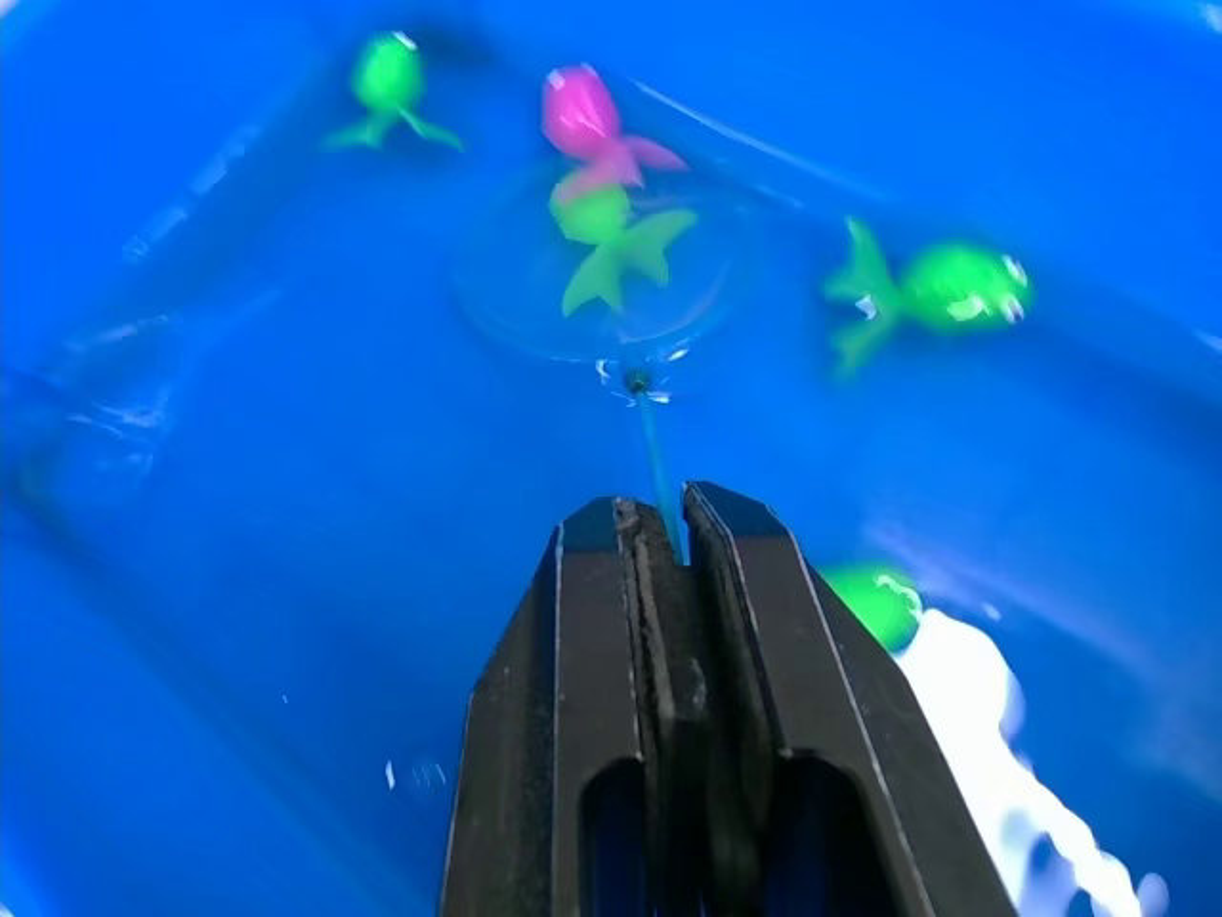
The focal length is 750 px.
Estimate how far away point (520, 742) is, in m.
0.06
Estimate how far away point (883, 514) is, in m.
0.14
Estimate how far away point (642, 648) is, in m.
0.07
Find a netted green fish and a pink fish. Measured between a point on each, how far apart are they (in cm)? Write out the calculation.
Netted green fish: at (613, 237), depth ≈ 16.4 cm
Pink fish: at (581, 109), depth ≈ 16.4 cm
Gap in the image plane ≈ 2.9 cm
Depth gap = 16.4 − 16.4 = 0.0 cm
Straight-line distance = √(gap in the image plane² + depth gap²) = √(2.9² + 0.0²) = 2.9 cm
